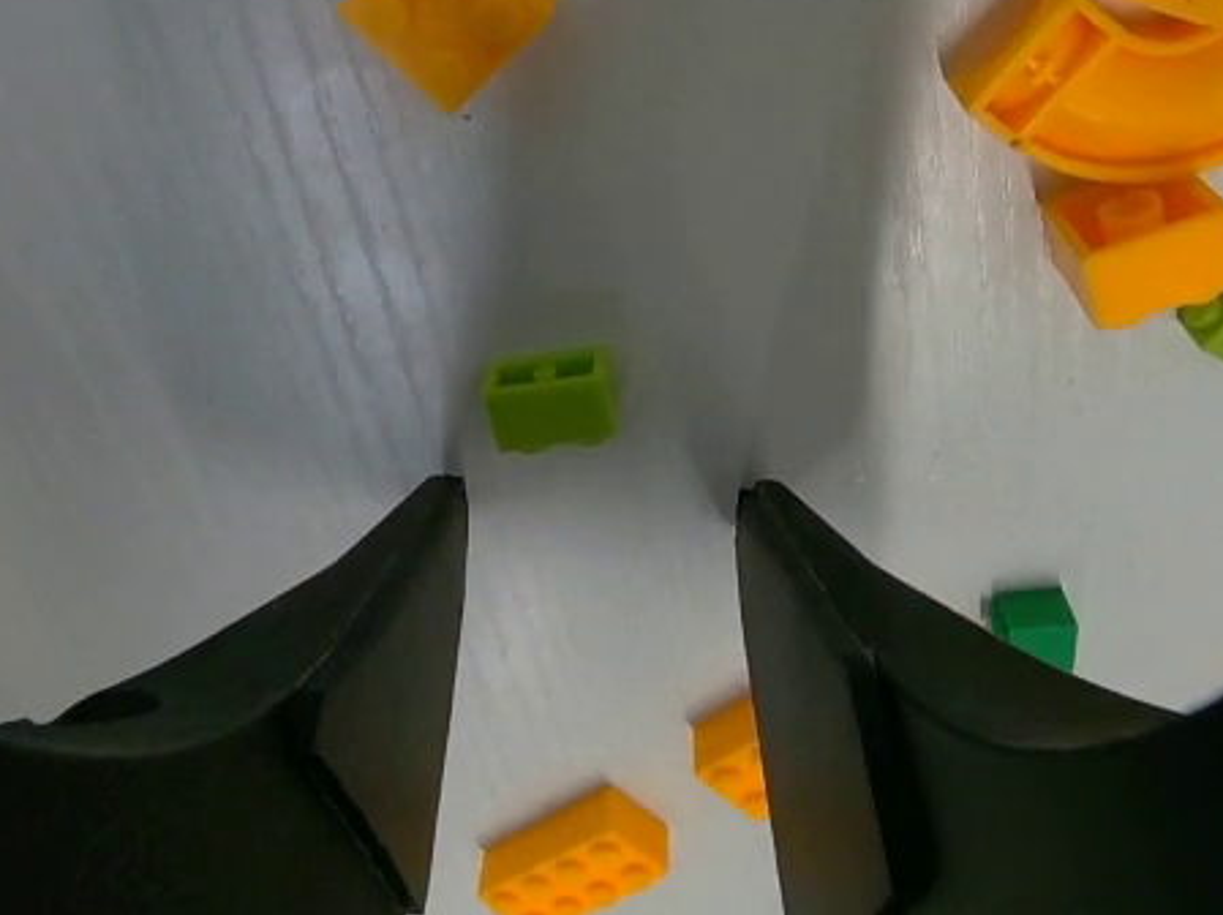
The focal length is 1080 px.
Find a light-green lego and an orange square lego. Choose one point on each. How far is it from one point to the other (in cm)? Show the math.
Light-green lego: pixel (548, 398), depth ≈ 13.6 cm
Orange square lego: pixel (456, 1), depth ≈ 10.8 cm
Difference across the image ≈ 4.2 cm
Depth difference = 13.6 − 10.8 = 2.8 cm
Straight-line distance = √(difference across the image² + depth difference²) = √(4.2² + 2.8²) = 5.0 cm
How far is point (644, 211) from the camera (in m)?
0.128
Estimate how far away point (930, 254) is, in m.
0.129
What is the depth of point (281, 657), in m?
0.084
